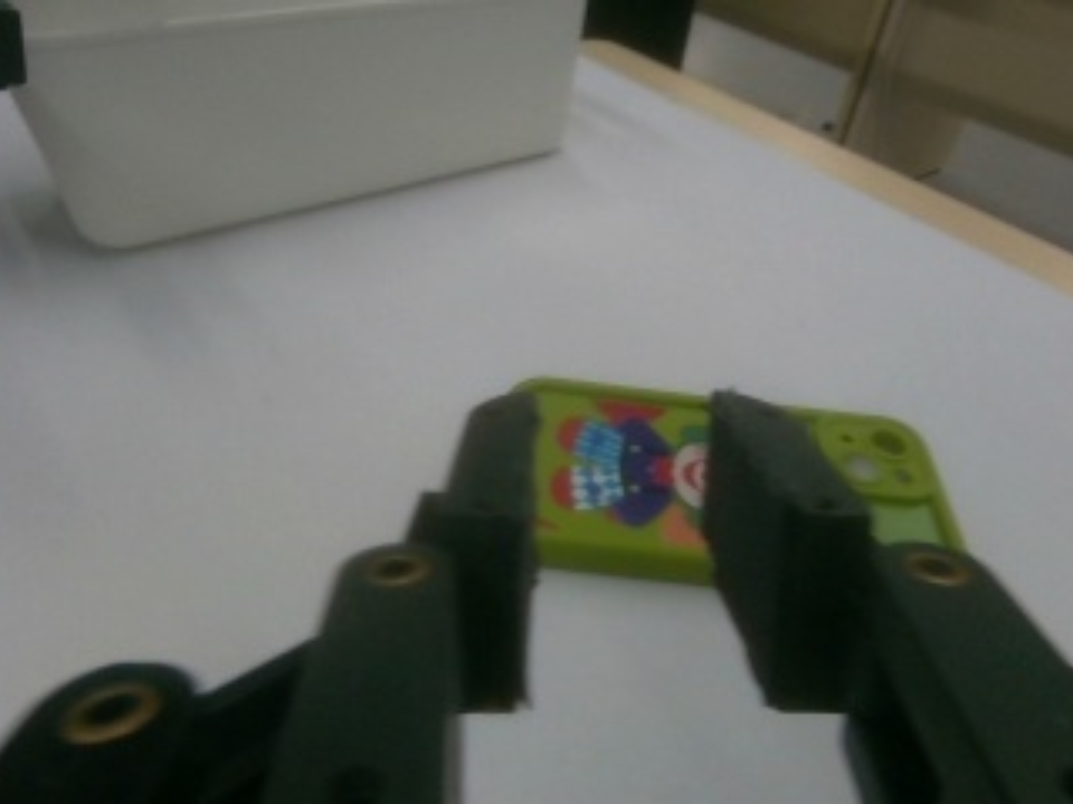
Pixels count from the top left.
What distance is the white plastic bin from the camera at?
Somewhere near 29.8 cm.
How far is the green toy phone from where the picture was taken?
It's roughly 23.9 cm from the lens.
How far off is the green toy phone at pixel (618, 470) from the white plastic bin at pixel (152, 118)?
approx 24.0 cm
